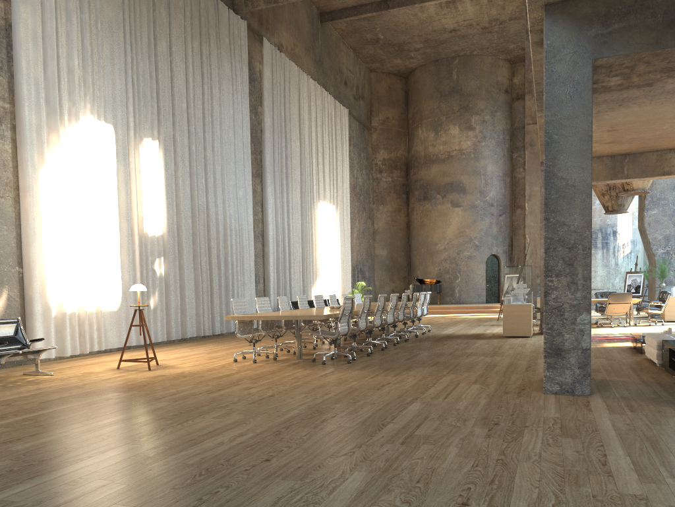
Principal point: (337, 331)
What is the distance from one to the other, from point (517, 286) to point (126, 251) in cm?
1602

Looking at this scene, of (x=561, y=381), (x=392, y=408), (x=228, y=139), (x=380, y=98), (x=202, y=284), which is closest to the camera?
(x=392, y=408)

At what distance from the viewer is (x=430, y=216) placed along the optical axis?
27.5 m

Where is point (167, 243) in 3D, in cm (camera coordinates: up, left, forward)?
(196, 378, 1289)

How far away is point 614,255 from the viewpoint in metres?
24.9

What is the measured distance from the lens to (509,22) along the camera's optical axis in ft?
75.7

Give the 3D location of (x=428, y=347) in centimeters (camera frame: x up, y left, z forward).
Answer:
(-29, -172, 1090)

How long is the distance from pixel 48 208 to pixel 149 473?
25.7 feet

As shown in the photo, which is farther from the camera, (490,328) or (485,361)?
(490,328)

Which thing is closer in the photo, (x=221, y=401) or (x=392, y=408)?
(x=392, y=408)

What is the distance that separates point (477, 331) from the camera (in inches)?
578

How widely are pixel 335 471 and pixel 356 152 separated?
24.1 metres

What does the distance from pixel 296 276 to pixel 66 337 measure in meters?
10.1

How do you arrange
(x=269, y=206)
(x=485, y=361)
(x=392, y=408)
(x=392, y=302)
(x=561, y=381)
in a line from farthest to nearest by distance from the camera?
(x=269, y=206), (x=392, y=302), (x=485, y=361), (x=561, y=381), (x=392, y=408)

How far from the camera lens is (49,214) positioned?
986 centimetres

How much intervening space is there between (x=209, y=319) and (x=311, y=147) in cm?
909

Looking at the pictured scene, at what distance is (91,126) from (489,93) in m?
20.7

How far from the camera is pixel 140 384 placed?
7245 mm

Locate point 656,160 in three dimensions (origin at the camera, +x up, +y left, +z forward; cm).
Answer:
(360, -669, 1214)

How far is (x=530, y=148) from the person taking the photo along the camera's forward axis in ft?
63.9

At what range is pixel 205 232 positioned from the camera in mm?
14351

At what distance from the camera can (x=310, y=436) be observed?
14.6 ft

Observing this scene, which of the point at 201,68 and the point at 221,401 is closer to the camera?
the point at 221,401
